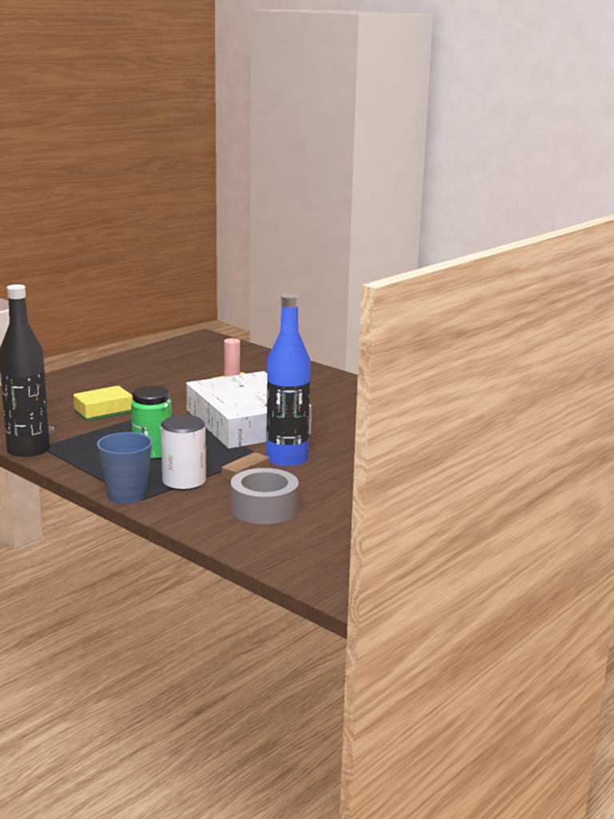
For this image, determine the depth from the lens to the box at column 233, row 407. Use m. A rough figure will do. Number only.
2.0
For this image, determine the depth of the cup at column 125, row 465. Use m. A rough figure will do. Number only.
1.7
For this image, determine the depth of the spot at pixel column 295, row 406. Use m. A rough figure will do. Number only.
1.9
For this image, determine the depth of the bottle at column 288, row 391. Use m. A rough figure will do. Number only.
1.9
